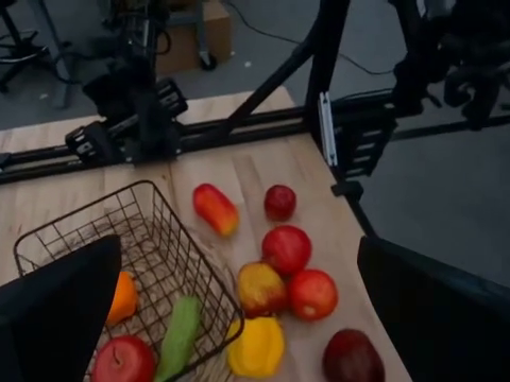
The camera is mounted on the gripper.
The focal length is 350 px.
(1) Would a move to the left bring the gripper in line with the yellow pepper? (Y/N)
Solution: N
(2) What's the hand-relative offset to the orange (cm)? Use signs: + is left and down and forward.
Solution: [14.5, 27.0, 32.0]
(3) Give the straight-line distance between the red apple at (287, 243) and the tool tip. Use cm.
Solution: 44.9
(4) In the wrist cam, what up/down offset separates the end effector's pointing axis from the yellow pepper (cm)? Use signs: + is down.
Solution: 28.8
(5) What is the forward (approach-axis) distance from the jaw tips to the yellow pepper (cm)?
Solution: 25.5
